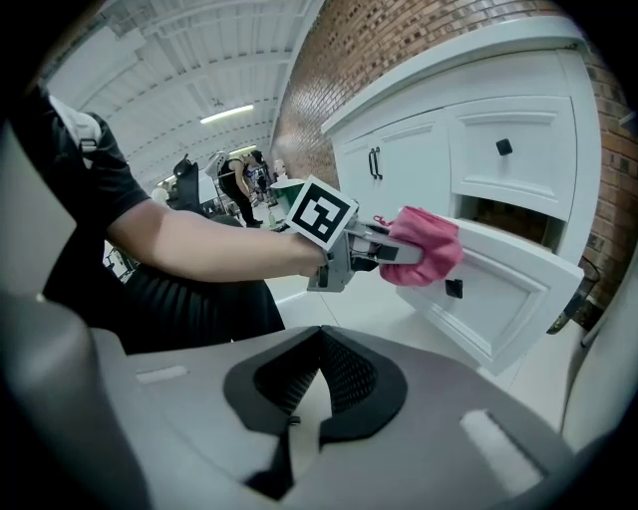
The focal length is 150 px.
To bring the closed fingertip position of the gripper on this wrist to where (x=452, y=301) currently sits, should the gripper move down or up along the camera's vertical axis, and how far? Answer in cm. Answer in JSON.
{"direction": "down", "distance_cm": 3.0}

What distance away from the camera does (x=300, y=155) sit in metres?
2.605

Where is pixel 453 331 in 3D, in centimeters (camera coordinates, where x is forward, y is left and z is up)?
(20.9, -24.6, -14.3)

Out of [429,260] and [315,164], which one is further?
[315,164]

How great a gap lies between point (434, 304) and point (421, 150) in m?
0.415

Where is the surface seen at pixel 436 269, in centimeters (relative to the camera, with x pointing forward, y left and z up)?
(18.7, -16.6, -2.2)

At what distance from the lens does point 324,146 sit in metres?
1.721

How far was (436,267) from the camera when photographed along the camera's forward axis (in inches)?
7.31

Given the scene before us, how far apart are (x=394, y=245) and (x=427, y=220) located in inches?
2.46

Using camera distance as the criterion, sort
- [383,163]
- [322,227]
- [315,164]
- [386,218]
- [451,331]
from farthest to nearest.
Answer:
[315,164]
[386,218]
[383,163]
[451,331]
[322,227]

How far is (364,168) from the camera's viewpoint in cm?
60.6

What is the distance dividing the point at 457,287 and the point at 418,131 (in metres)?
0.426

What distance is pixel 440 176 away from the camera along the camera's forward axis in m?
0.323

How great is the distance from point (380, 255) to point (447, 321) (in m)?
0.206

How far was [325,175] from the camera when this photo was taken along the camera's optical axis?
2.000m

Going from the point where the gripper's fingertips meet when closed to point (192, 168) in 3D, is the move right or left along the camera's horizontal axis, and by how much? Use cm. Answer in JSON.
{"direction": "left", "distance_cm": 122.0}

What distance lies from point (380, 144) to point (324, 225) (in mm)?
521

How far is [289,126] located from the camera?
8.364 ft

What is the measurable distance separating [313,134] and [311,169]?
23.80 inches

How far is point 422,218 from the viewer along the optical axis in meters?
0.180

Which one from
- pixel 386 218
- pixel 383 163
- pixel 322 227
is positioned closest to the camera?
pixel 322 227

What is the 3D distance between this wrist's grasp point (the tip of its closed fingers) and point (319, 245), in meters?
0.108

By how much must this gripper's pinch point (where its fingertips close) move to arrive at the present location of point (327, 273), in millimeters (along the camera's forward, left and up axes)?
(112, -16, 25)

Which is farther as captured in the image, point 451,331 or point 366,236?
point 451,331

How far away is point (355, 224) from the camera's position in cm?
19.1

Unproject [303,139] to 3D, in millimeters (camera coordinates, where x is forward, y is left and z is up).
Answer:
(2220, 305, 1973)
